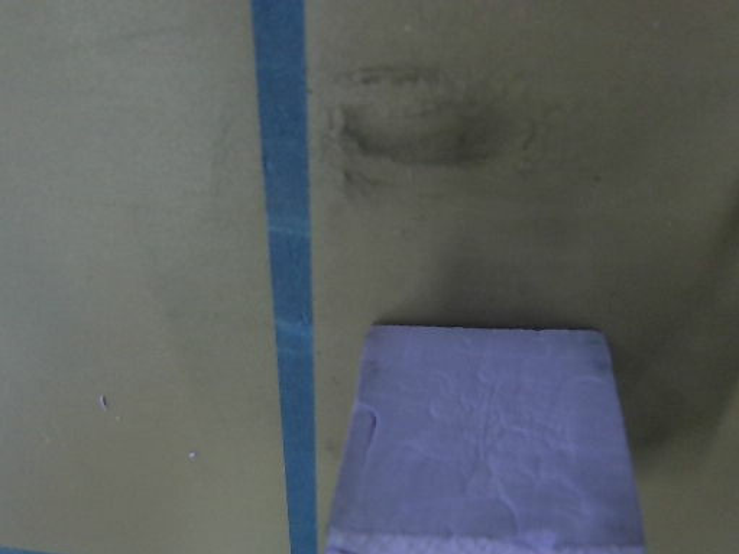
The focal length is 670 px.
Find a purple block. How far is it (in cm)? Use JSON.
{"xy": [488, 491], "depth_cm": 12.9}
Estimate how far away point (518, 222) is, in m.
0.150
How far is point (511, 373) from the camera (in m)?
0.154
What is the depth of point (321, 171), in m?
0.147
